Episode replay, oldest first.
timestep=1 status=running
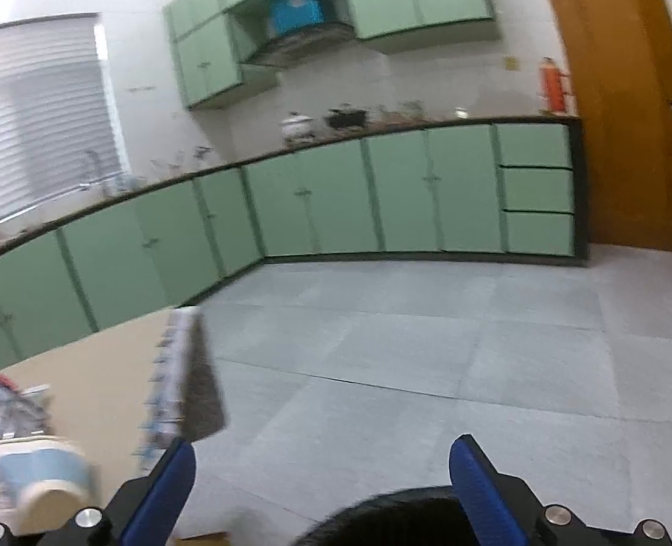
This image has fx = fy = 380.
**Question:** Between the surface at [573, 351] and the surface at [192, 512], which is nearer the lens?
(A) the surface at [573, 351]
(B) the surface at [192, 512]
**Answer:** B

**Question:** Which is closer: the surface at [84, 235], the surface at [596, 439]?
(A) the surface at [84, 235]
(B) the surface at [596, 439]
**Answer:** B

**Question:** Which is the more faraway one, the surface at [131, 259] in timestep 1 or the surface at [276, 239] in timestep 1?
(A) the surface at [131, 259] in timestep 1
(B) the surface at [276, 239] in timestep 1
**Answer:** B

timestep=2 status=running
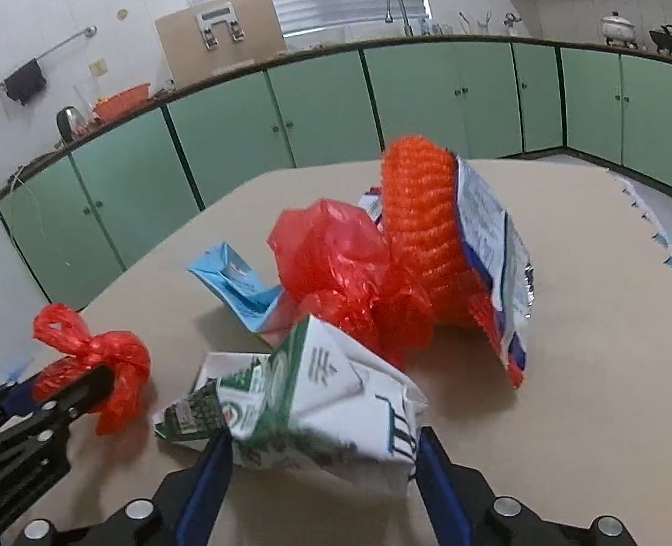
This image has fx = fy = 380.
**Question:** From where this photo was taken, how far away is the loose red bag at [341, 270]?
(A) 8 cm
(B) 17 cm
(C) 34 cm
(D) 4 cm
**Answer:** B

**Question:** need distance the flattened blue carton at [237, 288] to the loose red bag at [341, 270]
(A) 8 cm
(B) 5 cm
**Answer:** A

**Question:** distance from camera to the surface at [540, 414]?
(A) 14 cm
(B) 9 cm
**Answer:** A

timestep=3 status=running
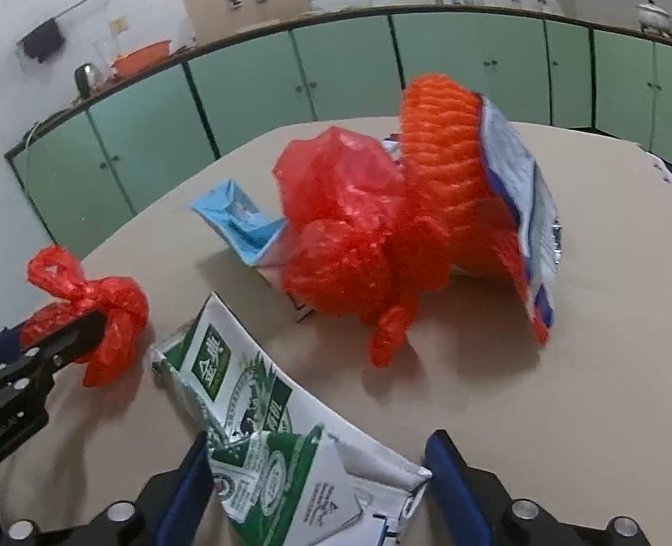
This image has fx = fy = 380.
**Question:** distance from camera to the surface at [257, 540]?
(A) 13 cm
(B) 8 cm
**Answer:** B

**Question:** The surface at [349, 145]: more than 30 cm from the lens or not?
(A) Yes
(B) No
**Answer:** B

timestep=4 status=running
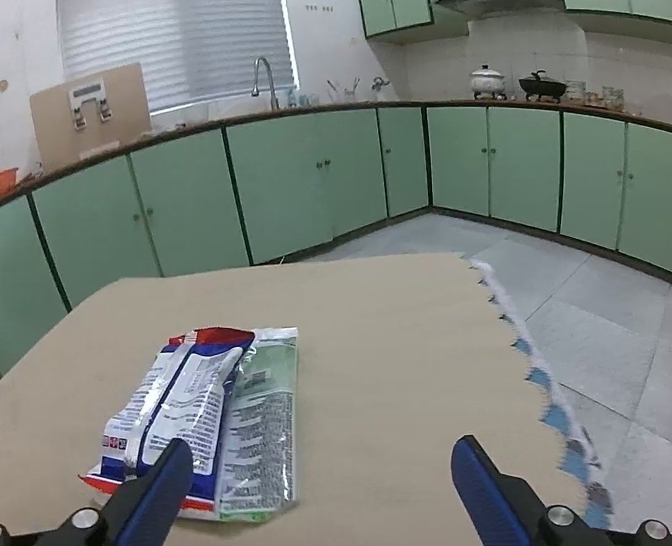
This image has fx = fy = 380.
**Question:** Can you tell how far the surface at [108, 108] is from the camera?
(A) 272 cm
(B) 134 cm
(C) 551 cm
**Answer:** B

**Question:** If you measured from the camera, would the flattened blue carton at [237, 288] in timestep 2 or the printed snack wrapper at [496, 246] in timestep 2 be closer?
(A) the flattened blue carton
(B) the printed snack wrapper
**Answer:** B

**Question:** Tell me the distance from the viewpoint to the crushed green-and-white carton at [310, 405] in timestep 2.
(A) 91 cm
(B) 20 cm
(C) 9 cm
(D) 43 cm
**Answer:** C

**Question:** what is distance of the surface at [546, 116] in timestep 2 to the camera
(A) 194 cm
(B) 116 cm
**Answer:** A

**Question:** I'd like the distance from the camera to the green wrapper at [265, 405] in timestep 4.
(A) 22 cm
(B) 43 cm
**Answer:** A

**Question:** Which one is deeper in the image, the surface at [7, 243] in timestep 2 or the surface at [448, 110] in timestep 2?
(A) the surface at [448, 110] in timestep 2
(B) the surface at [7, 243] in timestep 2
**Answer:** A

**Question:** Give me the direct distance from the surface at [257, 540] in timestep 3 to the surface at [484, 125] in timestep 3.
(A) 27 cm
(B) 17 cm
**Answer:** B

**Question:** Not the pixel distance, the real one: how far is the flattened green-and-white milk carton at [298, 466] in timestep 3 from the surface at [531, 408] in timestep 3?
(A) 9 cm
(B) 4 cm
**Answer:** A

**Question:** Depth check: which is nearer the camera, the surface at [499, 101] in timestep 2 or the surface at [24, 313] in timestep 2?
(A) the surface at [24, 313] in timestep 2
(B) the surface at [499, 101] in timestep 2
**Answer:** A

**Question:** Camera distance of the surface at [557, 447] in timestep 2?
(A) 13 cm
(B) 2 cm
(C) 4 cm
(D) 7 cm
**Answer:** A

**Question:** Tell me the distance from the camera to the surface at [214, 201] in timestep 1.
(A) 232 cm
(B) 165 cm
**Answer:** A

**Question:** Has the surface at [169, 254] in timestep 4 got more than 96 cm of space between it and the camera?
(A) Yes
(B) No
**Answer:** A

